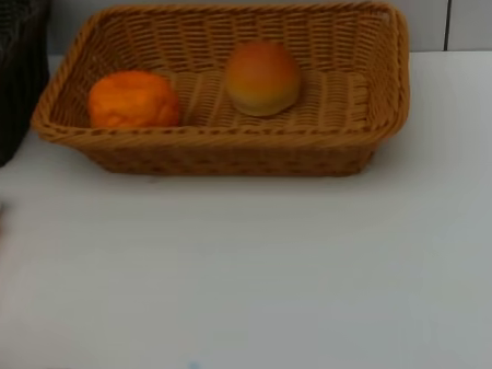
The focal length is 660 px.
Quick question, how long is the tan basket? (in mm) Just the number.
291
